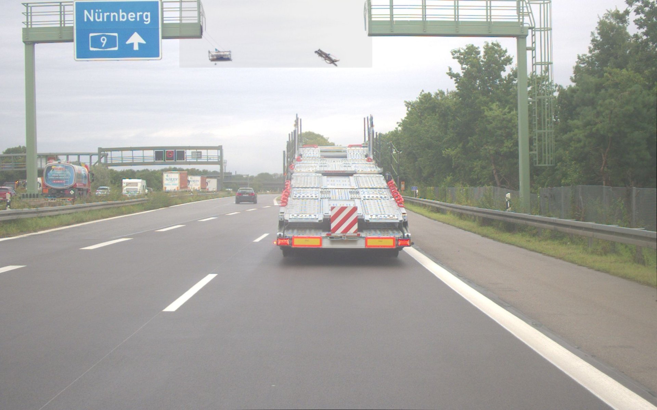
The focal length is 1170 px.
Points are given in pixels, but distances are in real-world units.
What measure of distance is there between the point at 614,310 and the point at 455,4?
31.4 meters

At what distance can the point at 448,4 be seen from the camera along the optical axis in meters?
44.6

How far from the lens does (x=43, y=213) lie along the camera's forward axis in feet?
130

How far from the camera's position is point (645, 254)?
22.4 metres

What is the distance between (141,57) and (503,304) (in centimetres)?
3111

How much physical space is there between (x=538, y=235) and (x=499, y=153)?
42.4 meters

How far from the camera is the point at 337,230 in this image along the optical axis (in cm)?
2108

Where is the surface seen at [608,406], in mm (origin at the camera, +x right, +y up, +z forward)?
(1960, -1423, 8149)

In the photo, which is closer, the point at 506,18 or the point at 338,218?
the point at 338,218

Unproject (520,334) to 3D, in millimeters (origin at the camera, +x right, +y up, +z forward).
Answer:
(1971, -1352, 11921)

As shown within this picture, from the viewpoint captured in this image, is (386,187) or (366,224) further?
(386,187)

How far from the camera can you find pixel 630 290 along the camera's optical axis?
56.4 ft

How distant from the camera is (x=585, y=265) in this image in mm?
22310

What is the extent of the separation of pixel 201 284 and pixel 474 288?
405 cm

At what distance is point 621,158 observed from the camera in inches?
1547

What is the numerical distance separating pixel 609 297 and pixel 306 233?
6885 mm

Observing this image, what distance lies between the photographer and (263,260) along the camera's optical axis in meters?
21.2

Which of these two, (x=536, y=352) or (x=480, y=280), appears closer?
(x=536, y=352)

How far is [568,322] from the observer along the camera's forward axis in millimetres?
13138

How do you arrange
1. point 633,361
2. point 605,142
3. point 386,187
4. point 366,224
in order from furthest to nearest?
point 605,142, point 386,187, point 366,224, point 633,361

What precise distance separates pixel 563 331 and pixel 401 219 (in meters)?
9.13

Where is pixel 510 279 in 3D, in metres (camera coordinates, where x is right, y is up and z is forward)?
(2.97, -1.27, 18.91)

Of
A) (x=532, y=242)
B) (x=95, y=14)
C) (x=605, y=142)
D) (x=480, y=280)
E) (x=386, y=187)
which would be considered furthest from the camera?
(x=95, y=14)
